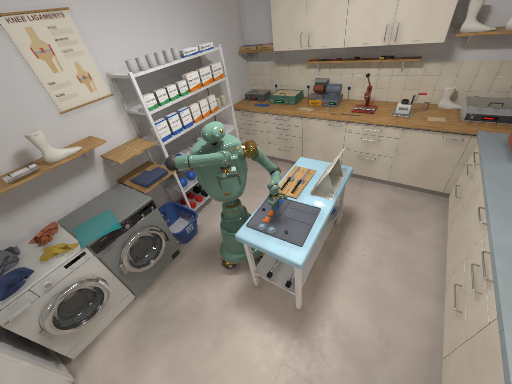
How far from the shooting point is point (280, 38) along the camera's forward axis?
2815 millimetres

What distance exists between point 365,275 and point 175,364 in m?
1.784

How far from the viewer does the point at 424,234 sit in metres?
2.361

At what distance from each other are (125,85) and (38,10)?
2.340 ft

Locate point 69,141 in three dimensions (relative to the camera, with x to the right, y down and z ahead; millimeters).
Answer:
(-1628, -441, 1969)

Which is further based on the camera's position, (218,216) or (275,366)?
(218,216)

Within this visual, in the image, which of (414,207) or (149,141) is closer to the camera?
(149,141)

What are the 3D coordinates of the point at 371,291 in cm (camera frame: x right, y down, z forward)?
(102.0, 87.9, 199.3)

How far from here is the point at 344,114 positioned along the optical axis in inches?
108.60

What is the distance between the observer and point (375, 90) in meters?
2.895

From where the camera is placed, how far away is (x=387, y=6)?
2.133 meters

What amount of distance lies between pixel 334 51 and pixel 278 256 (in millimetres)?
2753

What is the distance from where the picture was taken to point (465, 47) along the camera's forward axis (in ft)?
7.376

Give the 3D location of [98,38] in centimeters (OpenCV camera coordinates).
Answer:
(-136.2, -132.7, 195.1)

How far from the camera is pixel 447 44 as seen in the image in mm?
2311

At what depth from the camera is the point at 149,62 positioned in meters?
2.008

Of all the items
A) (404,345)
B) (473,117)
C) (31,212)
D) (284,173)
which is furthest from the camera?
(284,173)

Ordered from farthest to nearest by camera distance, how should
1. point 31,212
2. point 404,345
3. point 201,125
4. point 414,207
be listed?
1. point 201,125
2. point 414,207
3. point 31,212
4. point 404,345

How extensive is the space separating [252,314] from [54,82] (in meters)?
2.499

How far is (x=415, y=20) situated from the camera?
2088 millimetres

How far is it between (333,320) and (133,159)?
8.266 feet

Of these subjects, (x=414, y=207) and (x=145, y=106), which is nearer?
(x=145, y=106)

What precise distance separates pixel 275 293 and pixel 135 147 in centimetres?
195.3
